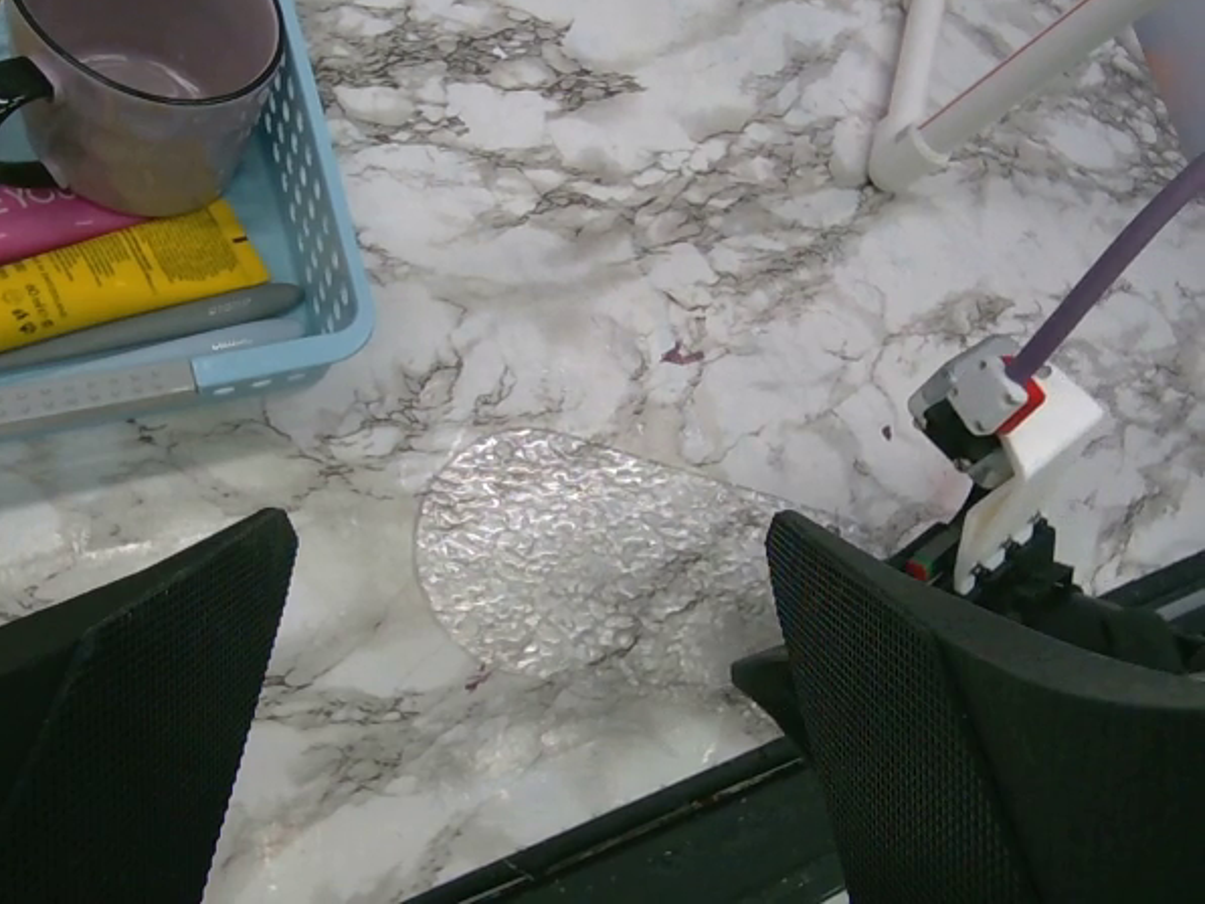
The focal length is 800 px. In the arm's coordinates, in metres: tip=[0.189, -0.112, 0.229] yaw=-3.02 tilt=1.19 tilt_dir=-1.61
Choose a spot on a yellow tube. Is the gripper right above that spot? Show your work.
Yellow tube: pixel (156, 265)
Where the gripper would land: (362, 605)
Offset right in the image ≈ -0.096 m
Offset up in the image ≈ 0.134 m
Image right, in the arm's axes = (cos(yaw), sin(yaw)) = (cos(-3.02), sin(-3.02)) = (-0.993, -0.121)
Image up, in the arm's axes = (-sin(yaw), cos(yaw)) = (0.121, -0.993)
Move = offset right × image right + offset up × image up = -0.096 × (-0.993, -0.121) + 0.134 × (0.121, -0.993) = (0.112, -0.121) m
New position = tip + move = (0.189, -0.112) + (0.112, -0.121) = (0.301, -0.233) m
Length of the move = √(0.112² + (-0.121)²) = 0.165 m
Lined up (within 0.02 m)? 0.165 ≥ 0.02, so no
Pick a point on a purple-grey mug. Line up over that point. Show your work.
Purple-grey mug: pixel (146, 35)
Where the gripper would land: (362, 605)
Offset right in the image ≈ -0.113 m
Offset up in the image ≈ 0.231 m
Image right, in the arm's axes = (cos(yaw), sin(yaw)) = (cos(-3.02), sin(-3.02)) = (-0.993, -0.121)
Image up, in the arm's axes = (-sin(yaw), cos(yaw)) = (0.121, -0.993)
Move = offset right × image right + offset up × image up = -0.113 × (-0.993, -0.121) + 0.231 × (0.121, -0.993) = (0.140, -0.216) m
New position = tip + move = (0.189, -0.112) + (0.140, -0.216) = (0.329, -0.328) m
Length of the move = √(0.140² + (-0.216)²) = 0.257 m
Already lined up (within 0.02 m)? 0.257 ≥ 0.02, so no
